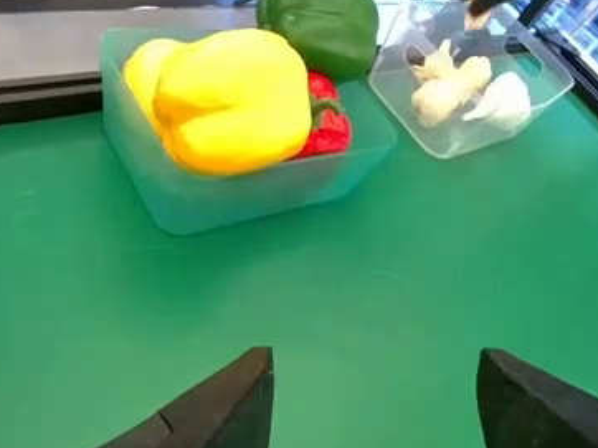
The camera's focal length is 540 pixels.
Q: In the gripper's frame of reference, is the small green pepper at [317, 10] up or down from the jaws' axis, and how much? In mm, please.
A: 103 millimetres up
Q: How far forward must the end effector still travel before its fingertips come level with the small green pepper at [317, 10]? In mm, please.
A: 300 millimetres
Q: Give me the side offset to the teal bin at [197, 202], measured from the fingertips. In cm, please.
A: 8 centimetres to the left
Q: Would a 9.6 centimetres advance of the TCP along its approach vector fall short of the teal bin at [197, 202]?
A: yes
